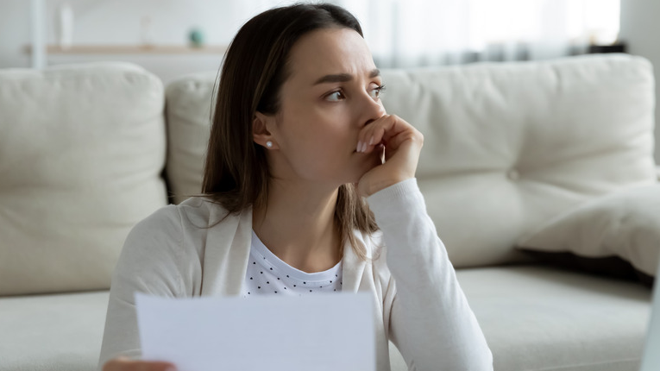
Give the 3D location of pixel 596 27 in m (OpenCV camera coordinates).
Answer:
(1.33, -0.79, 3.70)

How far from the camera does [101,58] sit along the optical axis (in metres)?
3.92

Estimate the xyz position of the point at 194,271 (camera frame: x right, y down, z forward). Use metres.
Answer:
(-0.20, 0.13, 1.10)

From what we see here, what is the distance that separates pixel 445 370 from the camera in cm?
107

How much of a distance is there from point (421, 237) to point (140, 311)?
0.48 meters

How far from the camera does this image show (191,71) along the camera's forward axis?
4.06 metres

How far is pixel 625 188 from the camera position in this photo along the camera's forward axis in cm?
203

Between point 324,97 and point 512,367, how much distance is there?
2.16 ft

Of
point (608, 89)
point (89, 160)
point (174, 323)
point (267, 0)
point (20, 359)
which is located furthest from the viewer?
point (267, 0)

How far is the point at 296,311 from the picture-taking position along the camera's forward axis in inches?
24.4

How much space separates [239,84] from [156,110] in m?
0.75

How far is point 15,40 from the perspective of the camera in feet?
12.7

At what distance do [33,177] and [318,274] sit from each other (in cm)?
87

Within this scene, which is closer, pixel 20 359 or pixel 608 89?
pixel 20 359

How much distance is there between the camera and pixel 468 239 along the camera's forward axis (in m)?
1.94

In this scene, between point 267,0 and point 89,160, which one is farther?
point 267,0

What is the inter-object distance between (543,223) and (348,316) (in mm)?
1460

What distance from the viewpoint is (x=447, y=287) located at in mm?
1051

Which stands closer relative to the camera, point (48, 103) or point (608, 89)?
point (48, 103)

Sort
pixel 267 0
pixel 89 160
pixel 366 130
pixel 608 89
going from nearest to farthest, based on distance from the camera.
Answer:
pixel 366 130
pixel 89 160
pixel 608 89
pixel 267 0

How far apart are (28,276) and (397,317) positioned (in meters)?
0.95

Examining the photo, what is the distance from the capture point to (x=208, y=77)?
194cm

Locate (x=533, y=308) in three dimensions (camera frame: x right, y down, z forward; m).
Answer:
(0.43, 0.26, 1.57)
